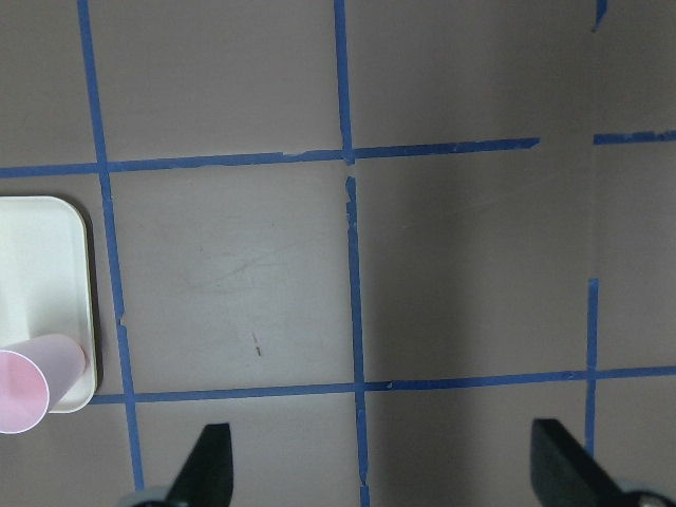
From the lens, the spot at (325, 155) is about 47.8 cm away.
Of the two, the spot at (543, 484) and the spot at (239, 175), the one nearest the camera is the spot at (543, 484).
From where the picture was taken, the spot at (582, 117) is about 47.1 cm away.
